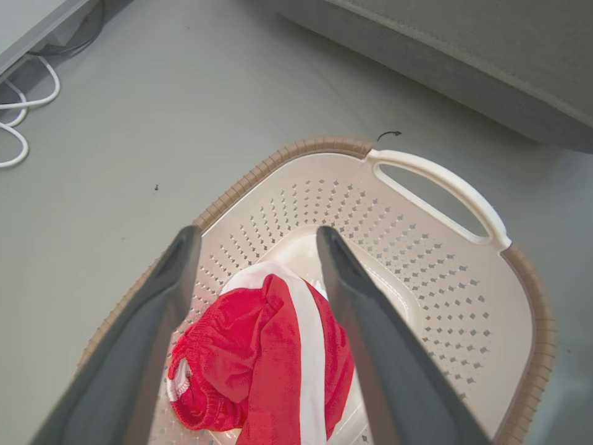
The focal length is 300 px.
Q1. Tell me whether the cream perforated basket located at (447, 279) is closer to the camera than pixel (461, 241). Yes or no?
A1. no

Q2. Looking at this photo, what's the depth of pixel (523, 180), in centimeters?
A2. 40.5 cm

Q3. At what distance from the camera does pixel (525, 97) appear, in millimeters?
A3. 306 mm

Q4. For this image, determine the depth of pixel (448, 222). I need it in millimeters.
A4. 235 mm

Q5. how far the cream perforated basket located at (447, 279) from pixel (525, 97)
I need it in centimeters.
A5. 20.0 cm

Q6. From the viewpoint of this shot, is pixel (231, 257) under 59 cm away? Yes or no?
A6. yes

